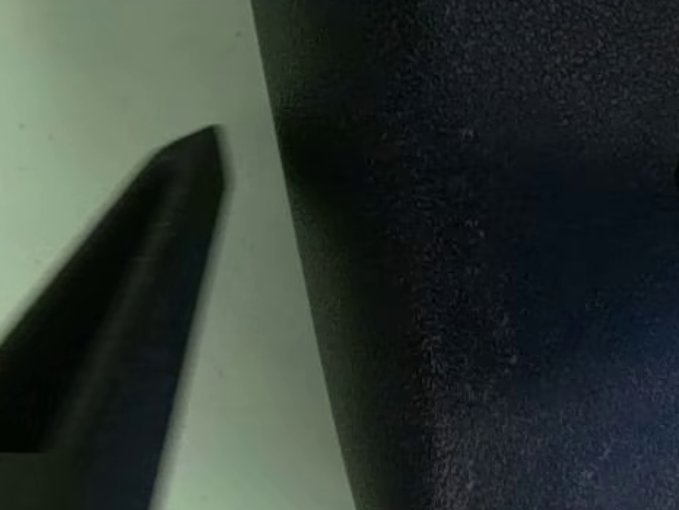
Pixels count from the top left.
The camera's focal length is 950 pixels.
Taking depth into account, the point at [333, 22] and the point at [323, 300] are 4 centimetres apart.
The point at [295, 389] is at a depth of 16 centimetres.
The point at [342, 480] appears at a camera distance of 17 centimetres.
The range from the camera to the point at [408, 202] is 10 centimetres.
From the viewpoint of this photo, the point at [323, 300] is 13 centimetres away.
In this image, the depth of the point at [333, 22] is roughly 10 centimetres.
